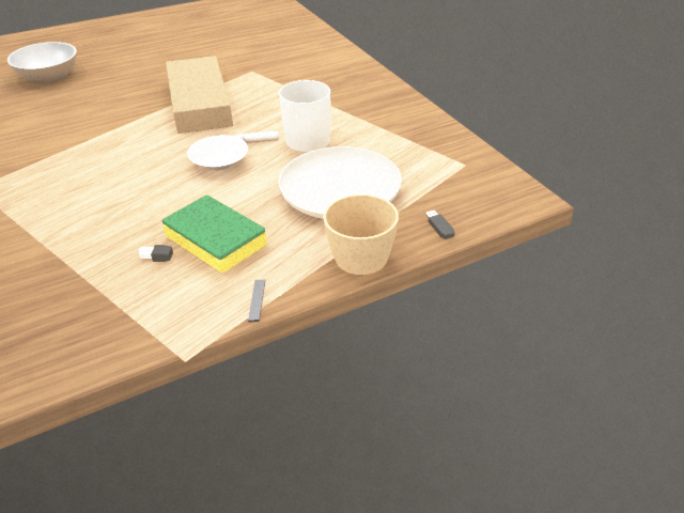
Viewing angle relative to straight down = 50 degrees
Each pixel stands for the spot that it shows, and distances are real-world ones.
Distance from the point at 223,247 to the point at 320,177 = 19.6 cm
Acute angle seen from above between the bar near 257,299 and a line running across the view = 89 degrees
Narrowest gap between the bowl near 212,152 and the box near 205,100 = 5.7 cm
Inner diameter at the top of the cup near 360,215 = 7.6 cm
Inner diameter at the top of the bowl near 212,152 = 7.8 cm
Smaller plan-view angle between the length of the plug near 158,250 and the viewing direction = 84 degrees
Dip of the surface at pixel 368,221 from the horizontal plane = 78 degrees
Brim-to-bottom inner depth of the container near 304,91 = 6.9 cm
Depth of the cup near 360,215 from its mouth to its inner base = 5.7 cm
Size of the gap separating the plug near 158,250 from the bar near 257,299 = 10.6 cm
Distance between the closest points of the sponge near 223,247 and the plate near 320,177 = 5.8 cm
